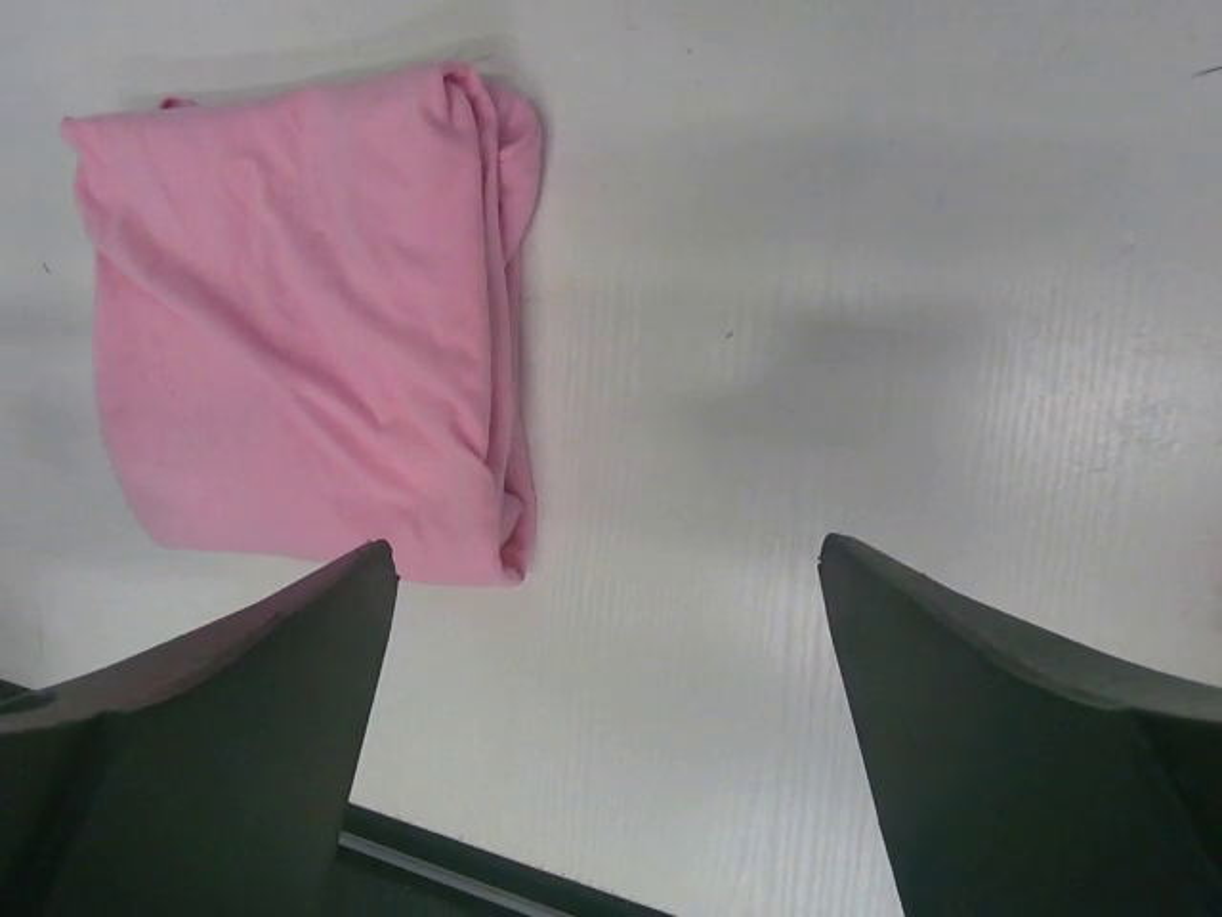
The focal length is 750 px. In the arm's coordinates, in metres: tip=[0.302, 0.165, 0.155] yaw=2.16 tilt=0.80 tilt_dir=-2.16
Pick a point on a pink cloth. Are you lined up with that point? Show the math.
Pink cloth: pixel (308, 247)
Where the gripper would land if lowered vertically: (758, 443)
Offset right in the picture ≈ -0.186 m
Offset up in the picture ≈ 0.081 m
Picture right, in the arm's axes = (cos(yaw), sin(yaw)) = (cos(2.16), sin(2.16)) = (-0.556, 0.831)
Picture up, in the arm's axes = (-sin(yaw), cos(yaw)) = (-0.831, -0.556)
Move = offset right × picture right + offset up × picture up = -0.186 × (-0.556, 0.831) + 0.081 × (-0.831, -0.556) = (0.036, -0.200) m
Goal = tip + move = (0.302, 0.165) + (0.036, -0.200) = (0.338, -0.035) m
Length of the move = √(0.036² + (-0.200)²) = 0.203 m
Lined up (within 0.02 m)? 0.203 ≥ 0.02, so no
